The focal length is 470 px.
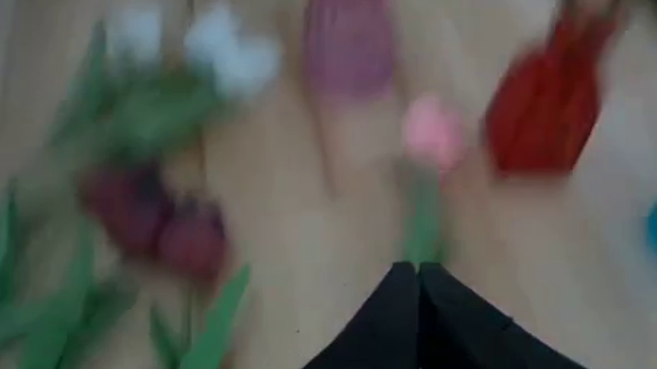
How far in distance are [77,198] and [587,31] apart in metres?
0.30

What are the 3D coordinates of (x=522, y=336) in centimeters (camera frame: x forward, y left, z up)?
(6.6, -2.9, -2.2)

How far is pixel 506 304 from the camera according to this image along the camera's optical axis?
0.24 metres

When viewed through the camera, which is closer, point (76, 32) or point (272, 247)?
point (272, 247)

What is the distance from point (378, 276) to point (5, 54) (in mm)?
322

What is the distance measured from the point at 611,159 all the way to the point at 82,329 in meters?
0.33

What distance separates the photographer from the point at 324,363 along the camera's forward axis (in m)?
0.06

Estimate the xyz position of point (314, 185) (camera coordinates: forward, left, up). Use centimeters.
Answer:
(29.2, 0.8, -0.1)

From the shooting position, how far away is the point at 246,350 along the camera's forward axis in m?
0.24

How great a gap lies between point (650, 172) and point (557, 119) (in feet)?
0.33

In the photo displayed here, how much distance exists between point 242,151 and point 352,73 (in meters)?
0.09

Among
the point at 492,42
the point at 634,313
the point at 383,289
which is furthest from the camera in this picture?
the point at 492,42

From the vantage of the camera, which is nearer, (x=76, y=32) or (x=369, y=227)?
(x=369, y=227)

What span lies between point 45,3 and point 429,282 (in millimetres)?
427

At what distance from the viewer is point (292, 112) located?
12.79 inches

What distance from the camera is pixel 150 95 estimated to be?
1.066 ft

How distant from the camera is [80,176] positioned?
30.5cm

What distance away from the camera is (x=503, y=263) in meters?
0.26

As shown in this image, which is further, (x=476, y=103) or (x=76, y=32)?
(x=76, y=32)

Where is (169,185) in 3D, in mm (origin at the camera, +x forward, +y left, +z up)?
(298, 96, -1)

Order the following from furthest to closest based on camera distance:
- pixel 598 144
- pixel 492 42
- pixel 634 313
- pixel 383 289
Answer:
pixel 492 42 → pixel 598 144 → pixel 634 313 → pixel 383 289

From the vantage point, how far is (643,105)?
1.031 ft

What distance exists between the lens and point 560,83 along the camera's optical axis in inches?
9.20
